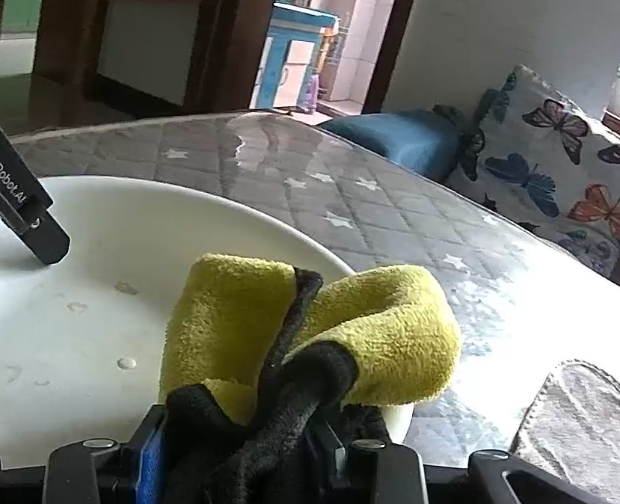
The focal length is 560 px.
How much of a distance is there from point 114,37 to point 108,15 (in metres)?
0.13

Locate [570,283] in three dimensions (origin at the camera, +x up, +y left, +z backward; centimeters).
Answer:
(-2.6, -25.0, -49.3)

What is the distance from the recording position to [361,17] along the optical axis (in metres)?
4.11

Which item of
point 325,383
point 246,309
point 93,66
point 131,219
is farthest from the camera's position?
point 93,66

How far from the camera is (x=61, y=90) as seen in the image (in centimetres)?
275.7

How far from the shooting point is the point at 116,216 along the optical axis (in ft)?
0.92

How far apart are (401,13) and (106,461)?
2137mm

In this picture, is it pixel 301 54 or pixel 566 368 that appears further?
pixel 301 54

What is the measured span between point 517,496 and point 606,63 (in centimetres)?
198.3

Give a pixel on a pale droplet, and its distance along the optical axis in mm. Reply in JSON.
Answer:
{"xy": [127, 363], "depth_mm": 228}

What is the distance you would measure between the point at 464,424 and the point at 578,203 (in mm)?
1487

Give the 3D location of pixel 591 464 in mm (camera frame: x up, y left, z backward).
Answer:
(-115, -162, -268)

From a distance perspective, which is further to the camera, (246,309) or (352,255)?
(352,255)

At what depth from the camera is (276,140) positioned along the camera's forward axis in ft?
1.99

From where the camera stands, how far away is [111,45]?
2659mm

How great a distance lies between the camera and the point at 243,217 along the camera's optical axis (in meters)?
0.30

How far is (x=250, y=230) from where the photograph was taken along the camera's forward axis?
11.69 inches

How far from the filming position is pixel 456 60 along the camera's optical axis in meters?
1.88

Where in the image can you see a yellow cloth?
(312, 324)
